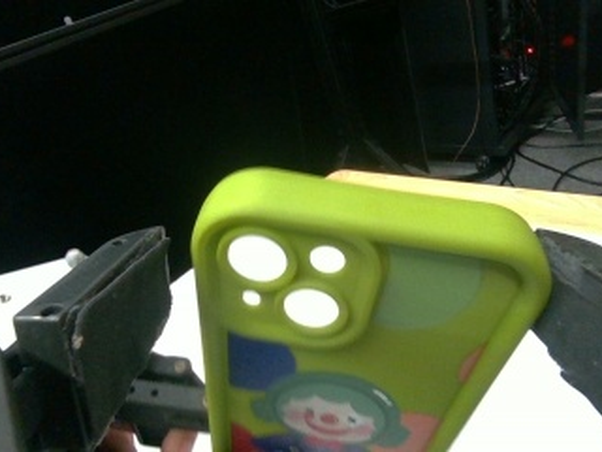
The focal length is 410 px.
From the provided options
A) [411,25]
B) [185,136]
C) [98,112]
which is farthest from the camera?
[411,25]

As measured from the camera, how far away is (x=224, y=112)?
1284 mm

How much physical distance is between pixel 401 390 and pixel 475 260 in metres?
0.05

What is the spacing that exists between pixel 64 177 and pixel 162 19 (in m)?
0.50

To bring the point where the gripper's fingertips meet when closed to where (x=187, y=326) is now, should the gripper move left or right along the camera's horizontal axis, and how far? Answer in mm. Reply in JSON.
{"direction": "left", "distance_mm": 140}

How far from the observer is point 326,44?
1.43 m

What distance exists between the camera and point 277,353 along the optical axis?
0.352 feet

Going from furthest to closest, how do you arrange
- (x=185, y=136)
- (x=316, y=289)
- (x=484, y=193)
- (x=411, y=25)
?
(x=411, y=25)
(x=185, y=136)
(x=484, y=193)
(x=316, y=289)

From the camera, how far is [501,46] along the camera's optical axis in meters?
1.72

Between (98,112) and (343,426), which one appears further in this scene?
(98,112)

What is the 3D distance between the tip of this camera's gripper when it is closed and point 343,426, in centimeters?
5.5

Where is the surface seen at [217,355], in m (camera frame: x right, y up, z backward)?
(-0.023, -0.035, -0.111)

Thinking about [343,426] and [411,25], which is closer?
[343,426]

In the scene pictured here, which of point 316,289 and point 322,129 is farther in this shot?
point 322,129

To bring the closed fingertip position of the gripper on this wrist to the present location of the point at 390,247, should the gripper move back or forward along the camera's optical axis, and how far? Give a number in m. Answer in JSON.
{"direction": "back", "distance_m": 0.032}

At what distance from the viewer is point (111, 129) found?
1.06m

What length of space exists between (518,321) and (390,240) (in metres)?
0.03

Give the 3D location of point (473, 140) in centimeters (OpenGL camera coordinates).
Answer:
(67.5, 33.6, -159.5)

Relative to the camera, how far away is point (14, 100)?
3.000 ft

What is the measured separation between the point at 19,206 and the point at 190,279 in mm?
669

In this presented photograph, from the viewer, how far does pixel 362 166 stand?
5.512 ft

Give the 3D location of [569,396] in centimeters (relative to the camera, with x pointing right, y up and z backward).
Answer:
(18.1, -11.5, -27.3)

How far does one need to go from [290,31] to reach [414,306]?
149.1 cm

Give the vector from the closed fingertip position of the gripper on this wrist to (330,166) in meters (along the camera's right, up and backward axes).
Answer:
(0.111, 0.249, -1.561)

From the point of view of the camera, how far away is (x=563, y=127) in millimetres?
1785

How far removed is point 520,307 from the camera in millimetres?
80

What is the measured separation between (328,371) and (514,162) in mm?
1840
